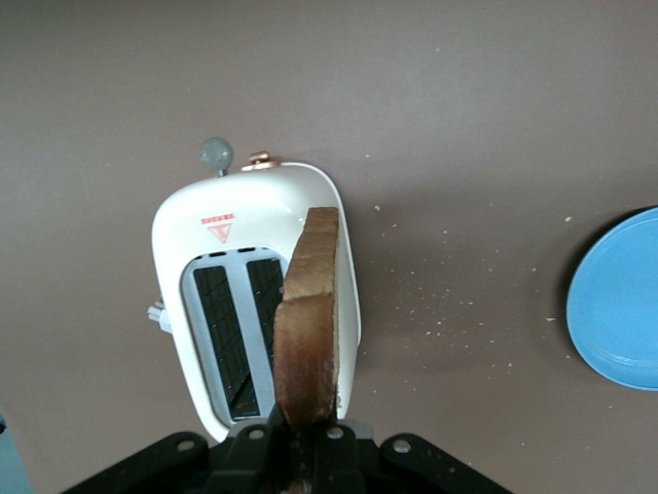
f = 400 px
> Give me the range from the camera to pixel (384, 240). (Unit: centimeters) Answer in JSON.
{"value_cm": 43.4}
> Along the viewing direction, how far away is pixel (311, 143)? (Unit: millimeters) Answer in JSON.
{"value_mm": 417}
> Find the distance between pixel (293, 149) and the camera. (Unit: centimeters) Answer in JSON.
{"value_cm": 42.0}
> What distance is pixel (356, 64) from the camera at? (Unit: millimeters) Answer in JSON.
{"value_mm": 394}
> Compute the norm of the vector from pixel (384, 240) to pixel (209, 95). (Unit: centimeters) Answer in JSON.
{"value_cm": 24.0}
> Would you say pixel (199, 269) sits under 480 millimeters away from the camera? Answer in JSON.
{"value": true}
